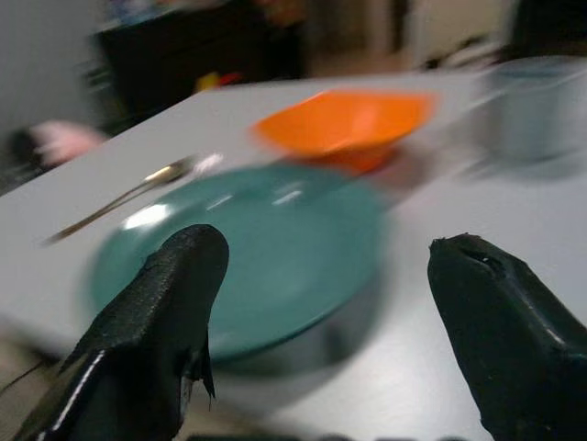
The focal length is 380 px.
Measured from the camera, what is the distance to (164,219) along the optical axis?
35.6 centimetres

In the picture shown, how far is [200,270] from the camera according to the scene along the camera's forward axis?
81 millimetres

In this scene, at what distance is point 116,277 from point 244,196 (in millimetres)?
141

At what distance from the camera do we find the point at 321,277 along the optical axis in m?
0.267

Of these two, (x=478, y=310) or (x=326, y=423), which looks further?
(x=326, y=423)

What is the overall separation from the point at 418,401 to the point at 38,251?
0.412 metres

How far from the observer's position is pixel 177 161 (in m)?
0.530

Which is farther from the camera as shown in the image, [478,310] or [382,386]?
[382,386]

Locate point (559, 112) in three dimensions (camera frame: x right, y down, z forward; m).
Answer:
(0.246, -0.100, 0.347)

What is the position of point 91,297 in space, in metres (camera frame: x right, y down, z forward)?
(-0.153, 0.058, 0.277)

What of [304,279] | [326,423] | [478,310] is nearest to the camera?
[478,310]

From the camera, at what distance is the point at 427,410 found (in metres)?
0.194

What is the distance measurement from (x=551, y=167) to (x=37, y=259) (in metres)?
0.532

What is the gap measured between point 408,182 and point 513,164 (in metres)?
0.105

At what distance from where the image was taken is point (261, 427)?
20.5 centimetres

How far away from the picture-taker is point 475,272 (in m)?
0.077

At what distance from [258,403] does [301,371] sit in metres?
0.030

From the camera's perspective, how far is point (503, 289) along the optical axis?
7.0cm

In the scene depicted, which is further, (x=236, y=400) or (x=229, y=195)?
(x=229, y=195)

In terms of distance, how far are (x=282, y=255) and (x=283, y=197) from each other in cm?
8.3

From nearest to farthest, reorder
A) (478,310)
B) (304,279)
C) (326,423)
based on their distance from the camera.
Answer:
(478,310) < (326,423) < (304,279)

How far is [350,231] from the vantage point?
0.291 meters

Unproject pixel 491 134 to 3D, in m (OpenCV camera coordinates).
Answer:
(0.195, -0.085, 0.373)
